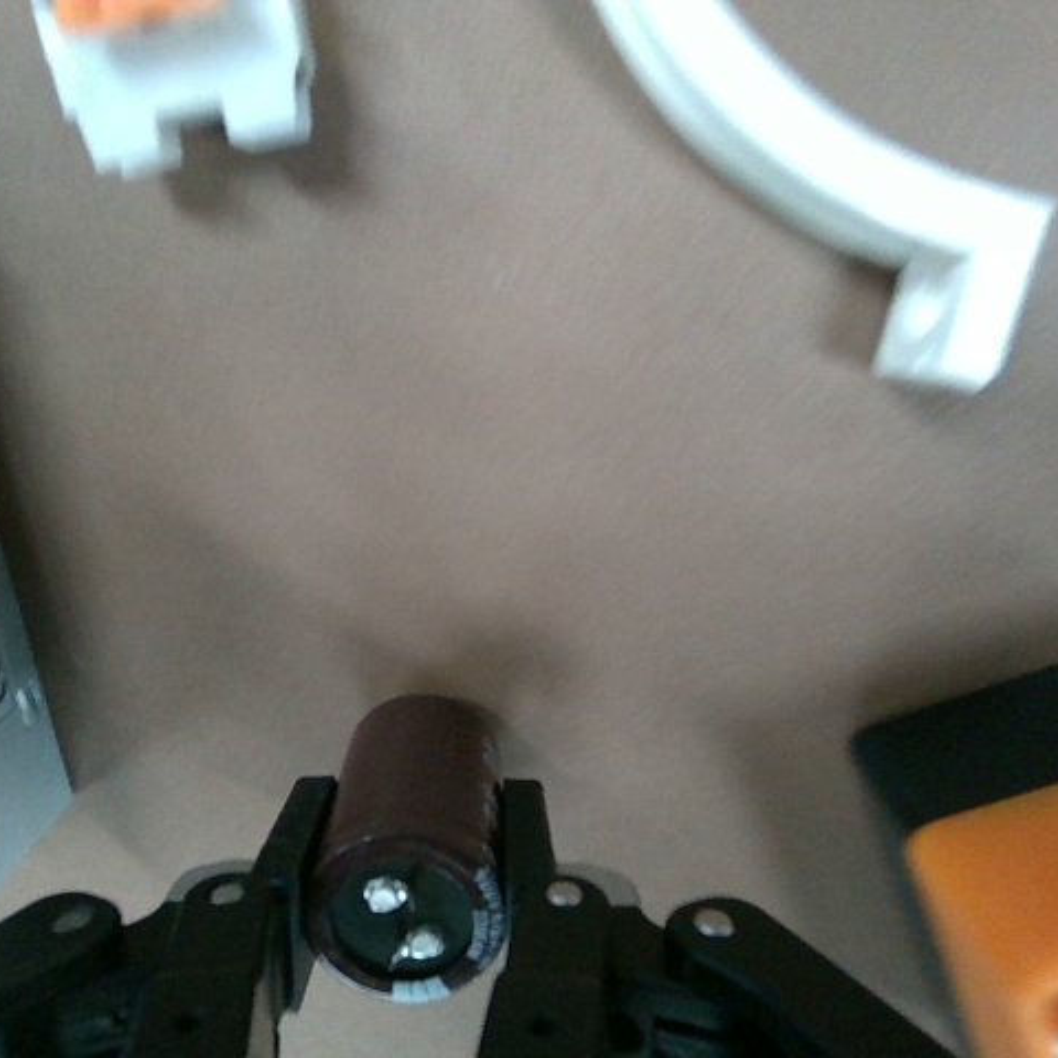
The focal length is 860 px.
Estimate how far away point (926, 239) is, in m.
0.119
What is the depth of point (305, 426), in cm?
15.5
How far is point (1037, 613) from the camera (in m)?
0.157
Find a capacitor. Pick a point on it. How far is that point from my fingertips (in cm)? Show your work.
Where the fingertips would meet: at (416, 861), depth ≈ 16.4 cm
Capacitor: at (408, 849), depth ≈ 12.4 cm
Ahead = object depth − fingertip depth = 12.4 − 16.4 = -4.0 cm
Right of the fingertips ≈ 0.1 cm
Down from the fingertips ≈ -1.7 cm
Distance = √(ahead² + right² + down²) = √((-4.0)² + 0.1² + (-1.7)²) = 4.3 cm
